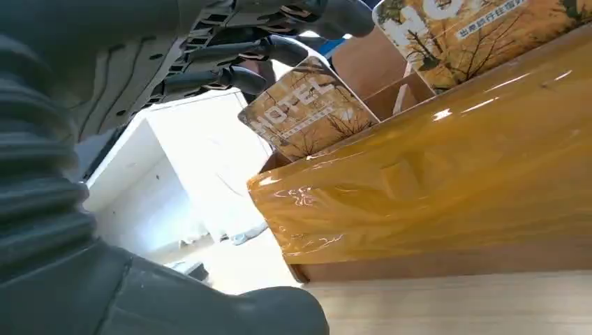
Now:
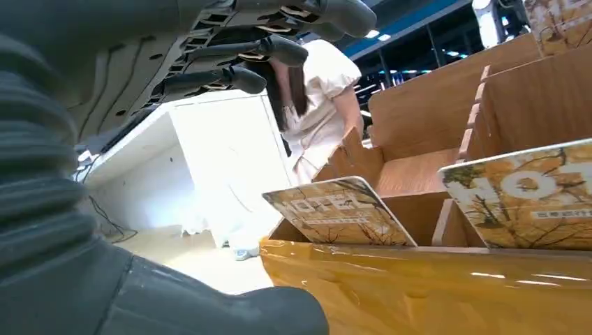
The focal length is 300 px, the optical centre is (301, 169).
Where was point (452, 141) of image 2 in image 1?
hidden
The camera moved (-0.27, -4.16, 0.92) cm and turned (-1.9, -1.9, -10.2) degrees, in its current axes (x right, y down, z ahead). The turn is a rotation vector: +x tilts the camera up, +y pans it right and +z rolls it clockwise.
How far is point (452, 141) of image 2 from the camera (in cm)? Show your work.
Match in image 1: hidden, so can't triangulate
Depth ≈ 23.0 cm
